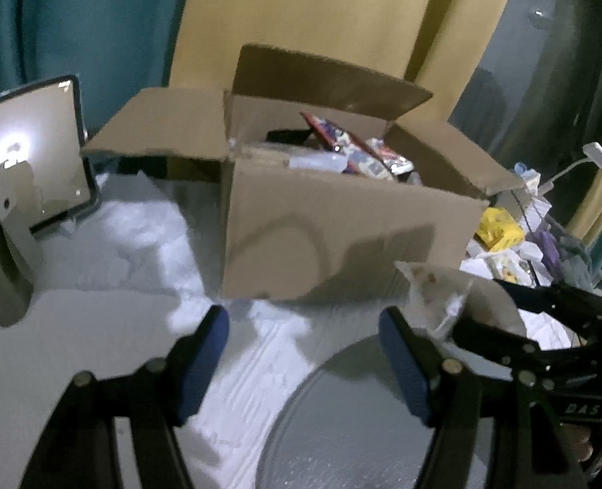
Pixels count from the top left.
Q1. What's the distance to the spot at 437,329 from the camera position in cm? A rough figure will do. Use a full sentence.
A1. The spot at 437,329 is at a depth of 13cm.

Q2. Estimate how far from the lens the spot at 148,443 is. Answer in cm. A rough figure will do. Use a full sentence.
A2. The distance from the camera to the spot at 148,443 is 4cm.

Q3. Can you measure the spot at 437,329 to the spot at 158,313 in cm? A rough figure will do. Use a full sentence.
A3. The Euclidean distance from the spot at 437,329 to the spot at 158,313 measures 20cm.

